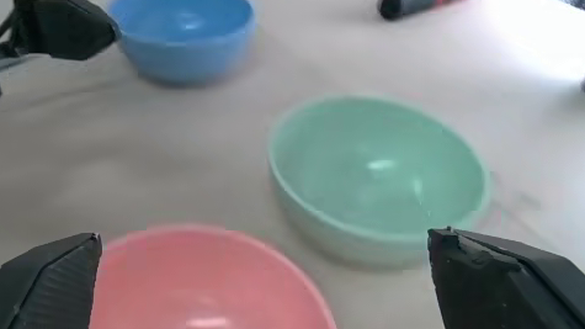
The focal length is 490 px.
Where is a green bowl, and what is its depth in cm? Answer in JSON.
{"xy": [368, 173], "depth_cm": 35.4}
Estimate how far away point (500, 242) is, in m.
0.08
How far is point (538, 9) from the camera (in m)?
0.59
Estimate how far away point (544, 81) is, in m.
0.47
